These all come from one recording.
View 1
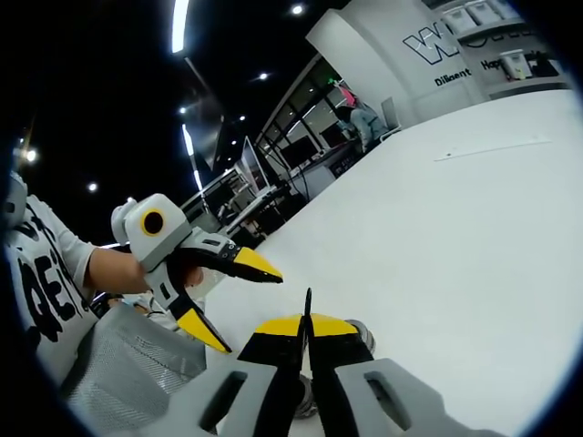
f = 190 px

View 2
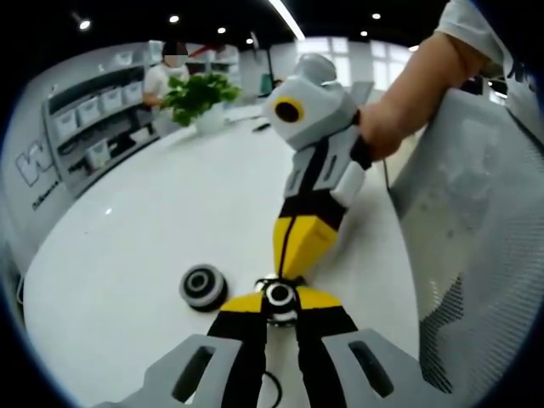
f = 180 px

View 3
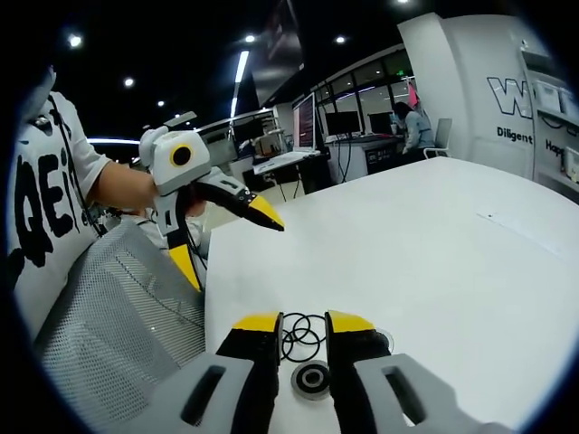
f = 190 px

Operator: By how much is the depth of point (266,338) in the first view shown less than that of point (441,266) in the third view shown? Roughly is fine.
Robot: 146 millimeters
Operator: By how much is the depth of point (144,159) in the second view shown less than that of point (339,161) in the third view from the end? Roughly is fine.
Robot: 1466 millimeters
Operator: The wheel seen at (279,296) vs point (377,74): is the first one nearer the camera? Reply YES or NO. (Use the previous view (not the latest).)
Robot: YES
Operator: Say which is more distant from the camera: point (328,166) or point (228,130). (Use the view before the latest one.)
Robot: point (228,130)
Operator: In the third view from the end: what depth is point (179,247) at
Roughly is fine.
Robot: 188 millimeters
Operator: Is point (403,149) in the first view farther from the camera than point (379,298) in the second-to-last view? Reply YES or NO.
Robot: YES
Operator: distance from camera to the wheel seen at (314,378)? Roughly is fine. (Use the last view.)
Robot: 126 millimeters
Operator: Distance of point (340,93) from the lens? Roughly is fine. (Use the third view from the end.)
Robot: 2832 millimeters
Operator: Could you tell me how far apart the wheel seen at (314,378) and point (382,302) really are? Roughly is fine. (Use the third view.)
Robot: 125 millimeters
